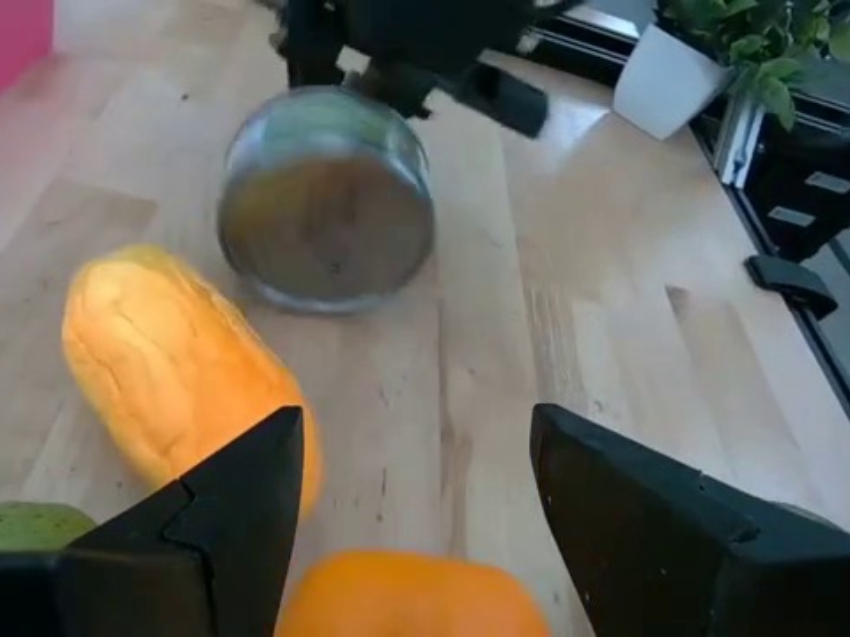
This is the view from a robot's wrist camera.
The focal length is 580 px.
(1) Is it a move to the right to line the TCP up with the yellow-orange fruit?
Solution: nope
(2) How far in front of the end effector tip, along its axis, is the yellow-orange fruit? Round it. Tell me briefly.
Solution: 5 cm in the pointing direction.
